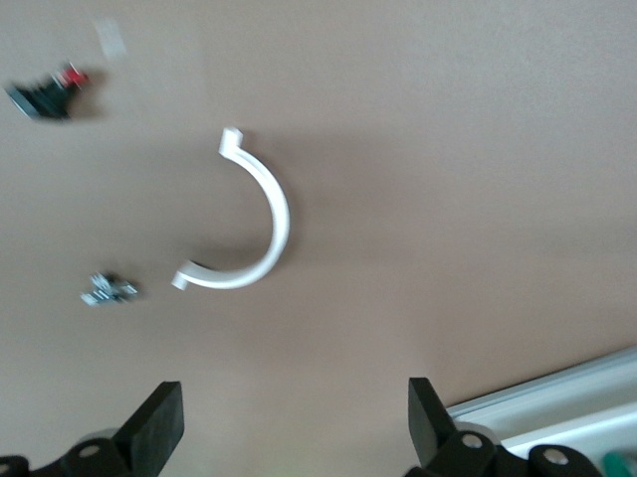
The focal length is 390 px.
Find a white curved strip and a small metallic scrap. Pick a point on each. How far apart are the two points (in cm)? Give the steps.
White curved strip: at (195, 273), depth ≈ 44.4 cm
Small metallic scrap: at (109, 288), depth ≈ 46.6 cm
Difference in the image plane ≈ 11.4 cm
Depth difference = 46.6 − 44.4 = 2.2 cm
Straight-line distance = √(difference in the image plane² + depth difference²) = √(11.4² + 2.2²) = 11.6 cm
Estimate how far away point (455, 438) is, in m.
0.107
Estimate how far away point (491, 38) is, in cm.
33.0
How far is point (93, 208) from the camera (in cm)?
44.4
